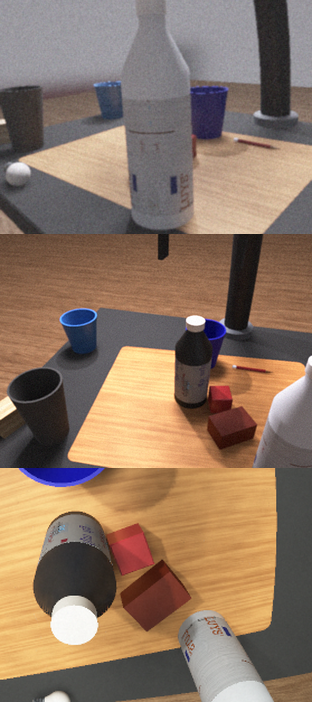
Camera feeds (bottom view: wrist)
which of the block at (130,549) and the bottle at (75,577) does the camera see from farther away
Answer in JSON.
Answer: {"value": "block"}
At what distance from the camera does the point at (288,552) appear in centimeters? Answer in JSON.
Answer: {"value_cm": 42.0}
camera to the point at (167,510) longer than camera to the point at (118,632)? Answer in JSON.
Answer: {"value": false}
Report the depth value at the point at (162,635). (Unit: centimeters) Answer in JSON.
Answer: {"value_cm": 43.8}
